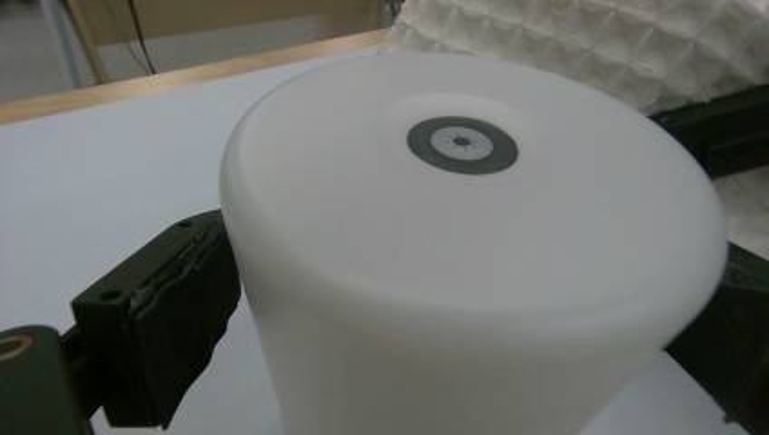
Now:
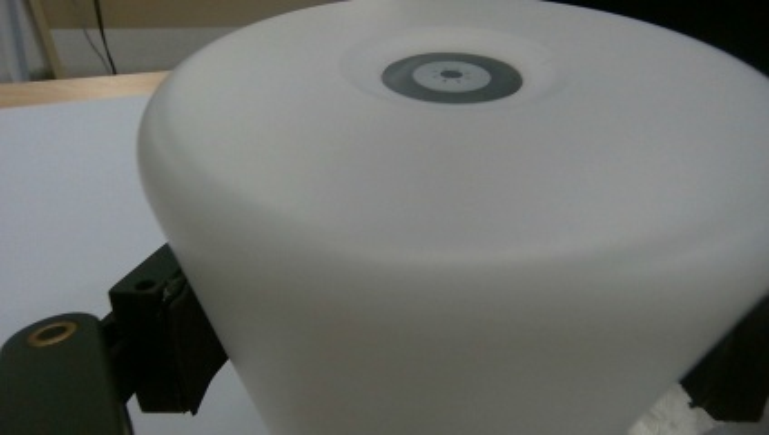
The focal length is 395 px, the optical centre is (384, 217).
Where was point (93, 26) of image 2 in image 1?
[134, 39]
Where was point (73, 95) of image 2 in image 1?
[108, 97]
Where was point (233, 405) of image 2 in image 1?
[267, 390]
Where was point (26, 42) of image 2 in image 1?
[78, 61]
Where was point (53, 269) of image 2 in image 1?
[92, 262]
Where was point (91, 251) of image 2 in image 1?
[126, 243]
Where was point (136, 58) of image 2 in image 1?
[175, 64]
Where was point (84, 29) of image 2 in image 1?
[127, 44]
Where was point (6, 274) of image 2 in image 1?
[50, 269]
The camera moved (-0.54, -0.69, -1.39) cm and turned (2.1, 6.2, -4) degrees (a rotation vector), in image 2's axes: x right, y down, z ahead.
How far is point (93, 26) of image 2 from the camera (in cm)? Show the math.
In image 1: (134, 39)
Lens distortion: small
Without the rotation = (134, 39) rotated by (-2.1, -6.2, 4) degrees = (88, 24)
Parallax in x = 88 - 93 = -5 px, too small to triangulate
Depth ≈ 124.9 cm
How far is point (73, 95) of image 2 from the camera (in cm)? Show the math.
In image 1: (108, 97)
Lens distortion: small
Without the rotation = (108, 97) rotated by (-2.1, -6.2, 4) degrees = (52, 81)
Parallax in x = 52 - 73 = -21 px
Pixels from centre = 52 - 384 = -332 px
Depth = (focal length * move right - pixels from centre * move ahead) / parallax = (395 * (-0.54) - (-332) * (-1.39)) / (-21) = (-213.3 - 461.48) / (-21) = -674.78 / (-21) = 32.1 cm
